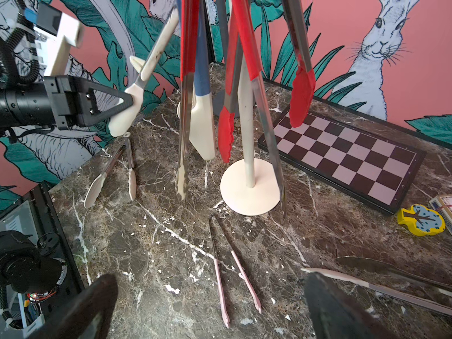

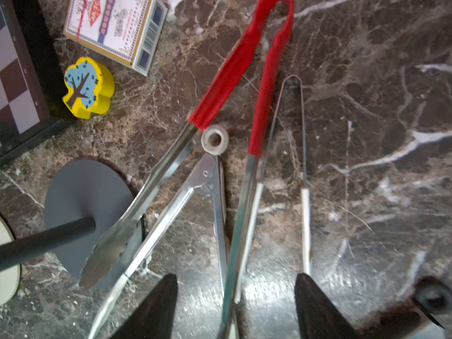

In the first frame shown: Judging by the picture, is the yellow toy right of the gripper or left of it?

right

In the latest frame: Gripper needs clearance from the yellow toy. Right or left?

right

